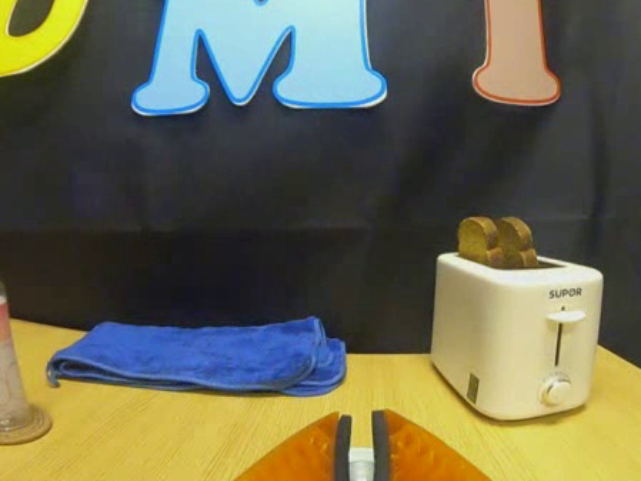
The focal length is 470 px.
(1) Is the surface at (84, 430) more distant from the camera than 27 inches? Answer yes or no.
Solution: no
(2) Need to know the nearer one: the surface at (80, 346) or the surface at (69, 144).
Solution: Of the surface at (80, 346) and the surface at (69, 144), the one in front from the camera's view is the surface at (80, 346).
(3) what is distance of the surface at (174, 10) to the camera
No need to be exact.
Solution: From the viewpoint of this photo, the surface at (174, 10) is 23 inches away.
